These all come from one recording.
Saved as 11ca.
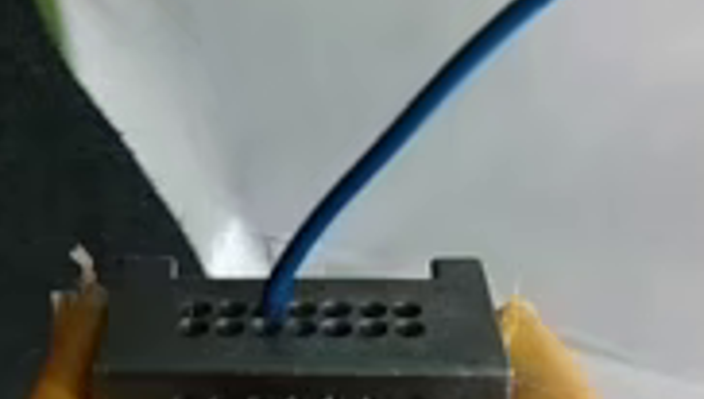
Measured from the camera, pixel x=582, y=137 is 46.1cm away.
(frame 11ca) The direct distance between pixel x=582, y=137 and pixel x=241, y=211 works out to 17.9cm.
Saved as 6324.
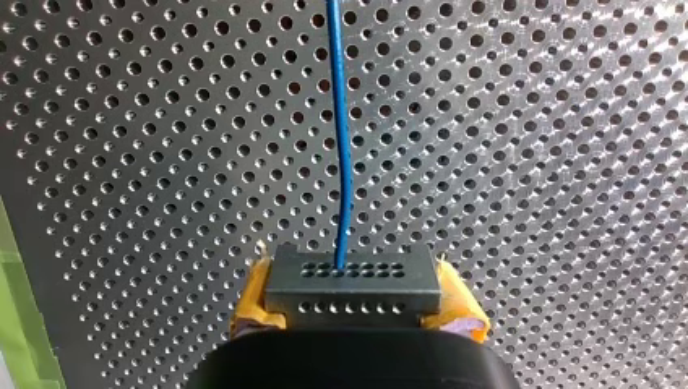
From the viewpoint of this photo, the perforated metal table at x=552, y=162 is 35.5cm away.
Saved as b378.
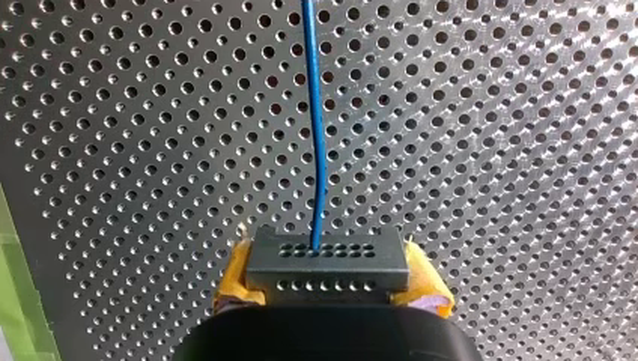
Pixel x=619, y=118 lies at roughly 34.6cm from the camera.
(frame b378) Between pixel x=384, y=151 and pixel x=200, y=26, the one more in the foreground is pixel x=200, y=26.
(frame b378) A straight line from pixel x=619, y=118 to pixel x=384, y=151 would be 17.9cm long.
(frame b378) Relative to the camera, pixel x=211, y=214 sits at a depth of 36.9cm.
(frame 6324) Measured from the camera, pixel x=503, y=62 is 32.2cm away.
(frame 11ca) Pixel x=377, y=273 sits 56.9cm from the camera.
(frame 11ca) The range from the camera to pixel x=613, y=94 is 44.4cm.
